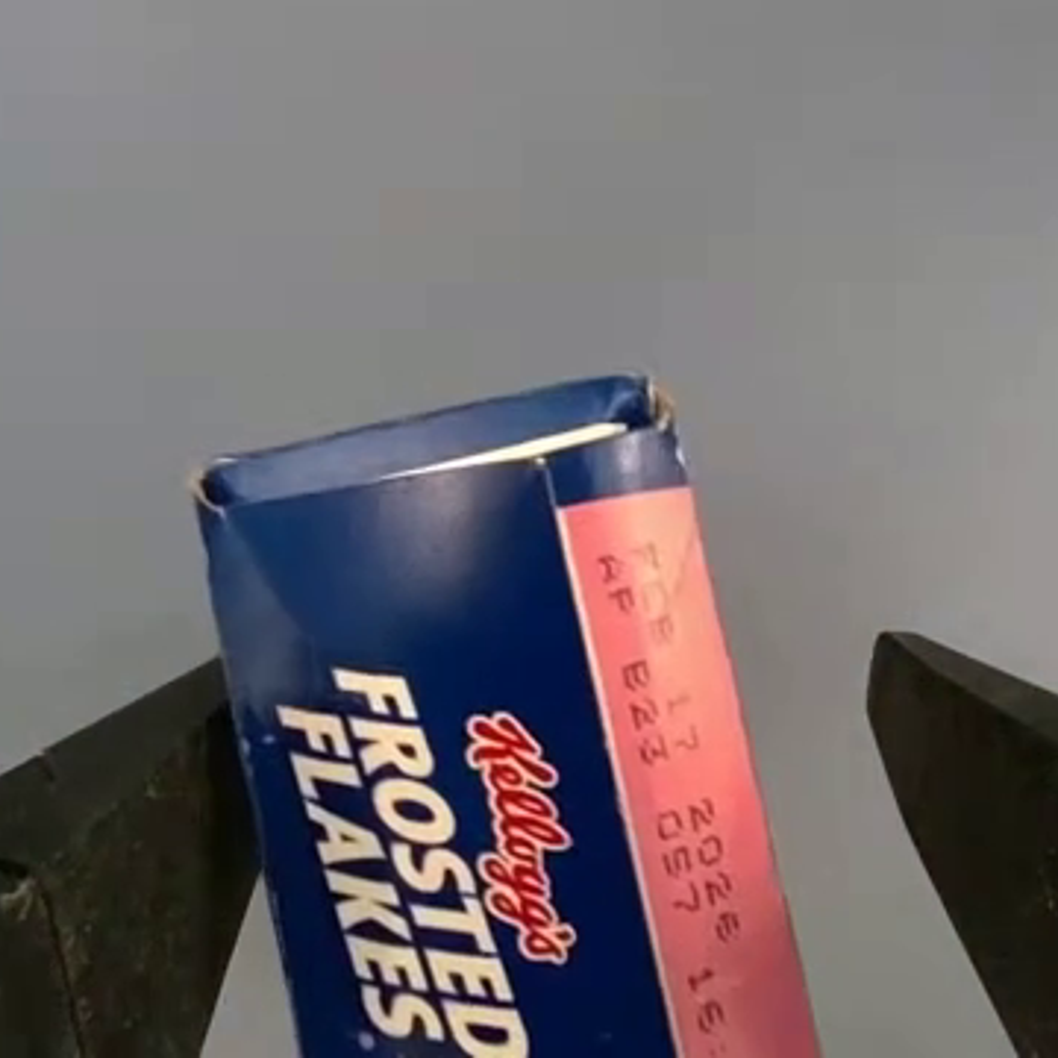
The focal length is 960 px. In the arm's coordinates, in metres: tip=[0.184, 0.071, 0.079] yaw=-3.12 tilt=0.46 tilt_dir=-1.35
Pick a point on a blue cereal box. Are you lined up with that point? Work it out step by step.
Blue cereal box: pixel (524, 883)
Going straight down, the gripper lands at: (604, 682)
Error right in the picture: about -0.006 m
Error up in the picture: about -0.013 m
Picture right, in the arm's axes = (cos(yaw), sin(yaw)) = (cos(-3.12), sin(-3.12)) = (-1.000, -0.022)
Picture up, in the arm's axes = (-sin(yaw), cos(yaw)) = (0.022, -1.000)
Move = error right * picture right + error up * picture up = -0.006 * (-1.000, -0.022) + (-0.013) * (0.022, -1.000) = (0.006, 0.013) m
Goal = tip + move = (0.184, 0.071) + (0.006, 0.013) = (0.190, 0.084) m
Distance to move = sqrt(0.006^2 + 0.013^2) = 0.014 m
Lined up (within 0.02 m)? 0.014 < 0.02, so yes
